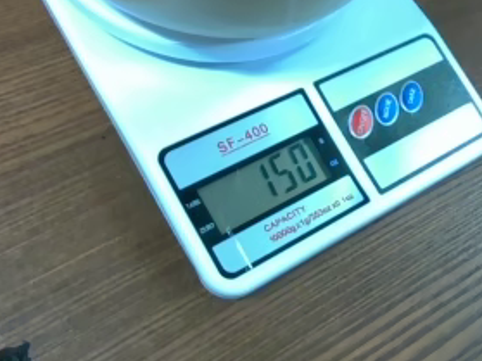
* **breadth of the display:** 20 mm.
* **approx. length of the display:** 50 mm.
